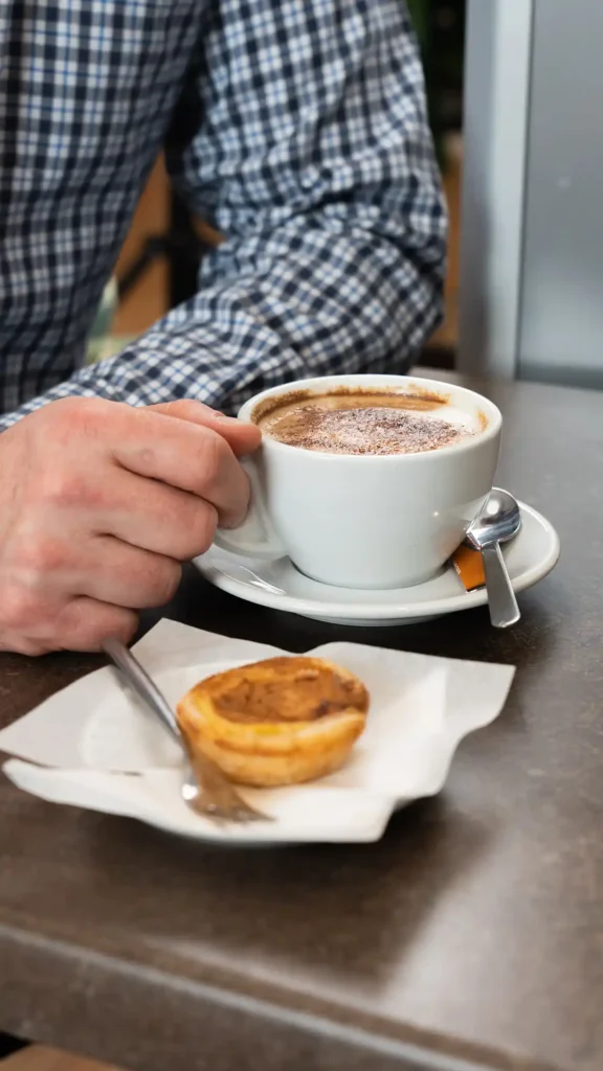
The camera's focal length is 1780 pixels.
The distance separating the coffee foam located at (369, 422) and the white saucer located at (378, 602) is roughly 9.8 centimetres.
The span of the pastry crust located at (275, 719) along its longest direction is 6.7 centimetres.
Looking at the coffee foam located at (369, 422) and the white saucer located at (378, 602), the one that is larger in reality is the white saucer.
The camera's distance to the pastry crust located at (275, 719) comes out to 64.1 centimetres.
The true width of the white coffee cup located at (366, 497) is 9.3 centimetres.
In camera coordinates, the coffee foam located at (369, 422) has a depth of 81.8 centimetres.
